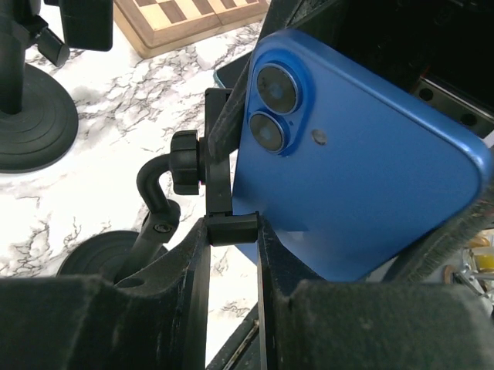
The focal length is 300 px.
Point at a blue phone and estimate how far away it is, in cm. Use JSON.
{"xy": [353, 169], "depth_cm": 8.9}
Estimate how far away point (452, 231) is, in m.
0.080
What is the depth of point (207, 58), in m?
0.458
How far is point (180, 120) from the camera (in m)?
0.401
